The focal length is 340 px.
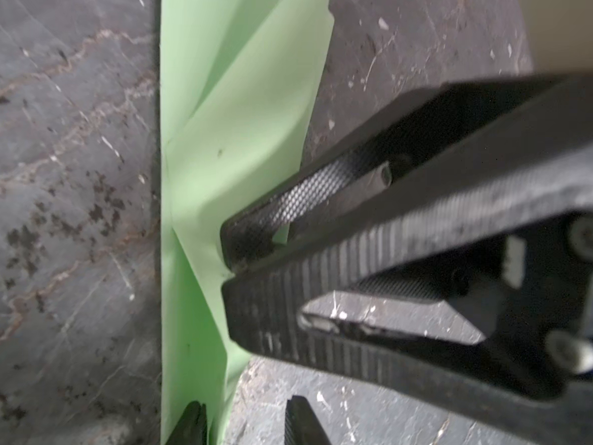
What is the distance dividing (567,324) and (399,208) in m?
0.04

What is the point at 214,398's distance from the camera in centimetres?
10.2

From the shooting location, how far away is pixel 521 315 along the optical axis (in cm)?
7.8

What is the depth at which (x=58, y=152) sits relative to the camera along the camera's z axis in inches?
3.11

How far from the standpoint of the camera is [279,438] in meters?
0.12

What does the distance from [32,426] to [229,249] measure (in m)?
0.06

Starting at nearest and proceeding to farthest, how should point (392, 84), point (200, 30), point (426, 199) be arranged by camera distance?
point (426, 199), point (200, 30), point (392, 84)

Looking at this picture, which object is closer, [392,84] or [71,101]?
[71,101]

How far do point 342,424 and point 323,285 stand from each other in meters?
0.10

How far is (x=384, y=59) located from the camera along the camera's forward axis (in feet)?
0.63

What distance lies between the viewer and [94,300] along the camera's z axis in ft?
0.27

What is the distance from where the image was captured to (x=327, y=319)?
7.2 cm

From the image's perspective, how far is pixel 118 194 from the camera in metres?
0.09

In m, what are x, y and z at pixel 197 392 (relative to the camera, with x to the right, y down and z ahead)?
(-0.031, 0.048, 0.098)

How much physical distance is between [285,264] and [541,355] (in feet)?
0.18

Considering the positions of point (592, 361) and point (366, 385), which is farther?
point (366, 385)

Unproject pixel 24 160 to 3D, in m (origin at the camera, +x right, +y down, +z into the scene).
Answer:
(-0.067, -0.014, 0.074)

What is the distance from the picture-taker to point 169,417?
92 mm

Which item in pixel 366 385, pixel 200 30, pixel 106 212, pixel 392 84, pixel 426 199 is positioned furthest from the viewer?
pixel 392 84

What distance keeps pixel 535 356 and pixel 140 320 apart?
93mm

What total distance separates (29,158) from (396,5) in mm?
206

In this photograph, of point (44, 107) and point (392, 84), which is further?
point (392, 84)

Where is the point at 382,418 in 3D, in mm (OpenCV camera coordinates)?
(38, 83, 160)
